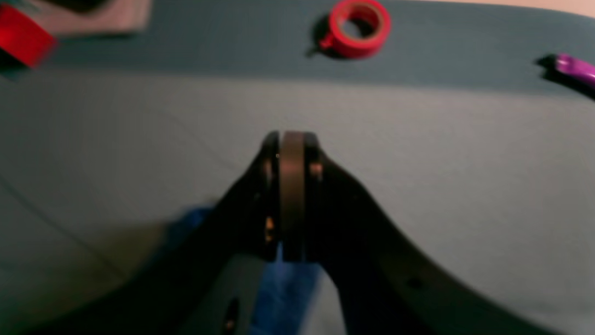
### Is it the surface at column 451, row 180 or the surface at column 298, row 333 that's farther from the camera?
the surface at column 451, row 180

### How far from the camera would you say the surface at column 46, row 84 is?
0.225 metres

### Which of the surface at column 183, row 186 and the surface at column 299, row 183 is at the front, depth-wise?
the surface at column 299, row 183

